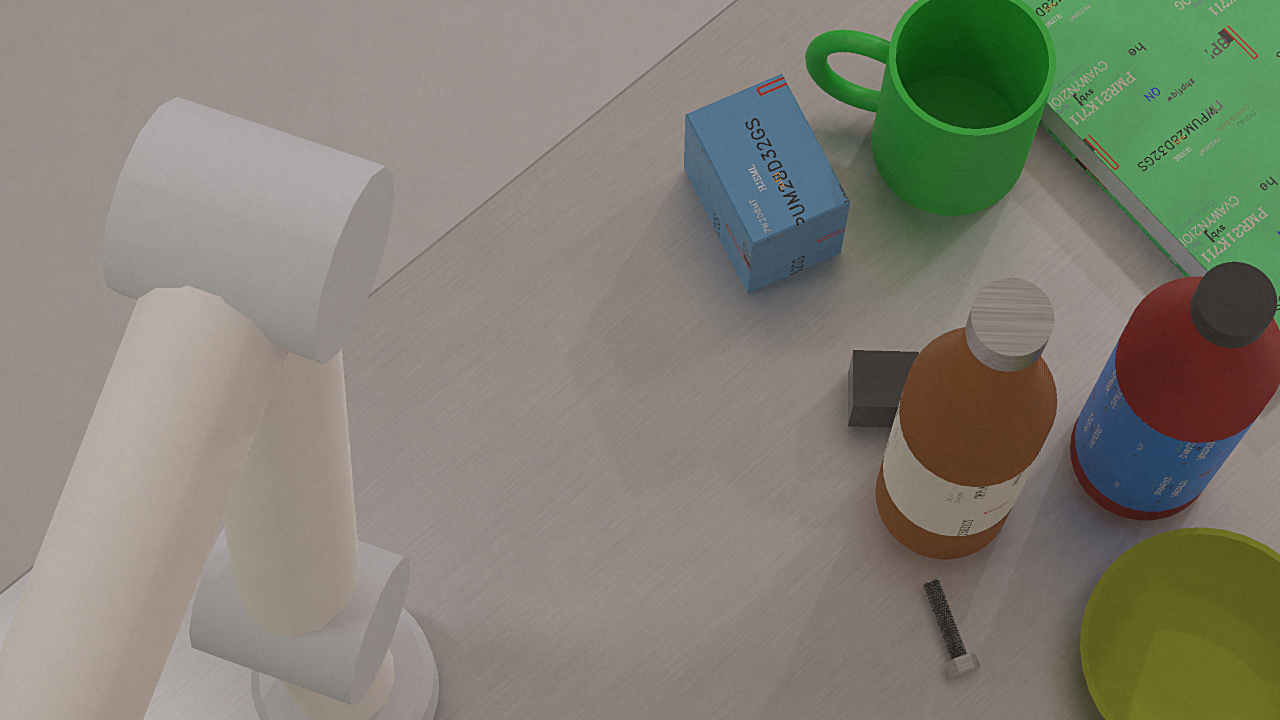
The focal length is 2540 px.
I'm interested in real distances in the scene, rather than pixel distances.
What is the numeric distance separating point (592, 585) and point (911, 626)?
0.462ft

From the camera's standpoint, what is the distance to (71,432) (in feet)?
6.746

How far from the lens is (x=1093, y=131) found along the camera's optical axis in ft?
3.803

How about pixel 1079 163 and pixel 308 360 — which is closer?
pixel 308 360

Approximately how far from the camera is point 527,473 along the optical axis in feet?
3.713

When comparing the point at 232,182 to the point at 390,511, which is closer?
the point at 232,182

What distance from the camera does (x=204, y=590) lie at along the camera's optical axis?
92.1 cm

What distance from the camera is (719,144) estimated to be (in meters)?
1.116

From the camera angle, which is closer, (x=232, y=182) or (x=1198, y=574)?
(x=232, y=182)

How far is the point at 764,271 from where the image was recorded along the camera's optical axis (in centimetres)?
114.0

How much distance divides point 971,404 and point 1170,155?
0.254m

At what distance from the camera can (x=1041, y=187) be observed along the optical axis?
1.176 m

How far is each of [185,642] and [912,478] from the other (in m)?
0.327

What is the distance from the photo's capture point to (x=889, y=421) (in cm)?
113.0

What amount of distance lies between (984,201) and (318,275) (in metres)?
0.534

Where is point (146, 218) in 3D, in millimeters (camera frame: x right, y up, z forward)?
(-135, 39, 695)

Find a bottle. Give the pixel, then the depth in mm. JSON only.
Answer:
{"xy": [1178, 392], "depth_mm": 985}

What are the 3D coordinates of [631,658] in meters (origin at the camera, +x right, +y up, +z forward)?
(-0.004, -0.130, 1.104)
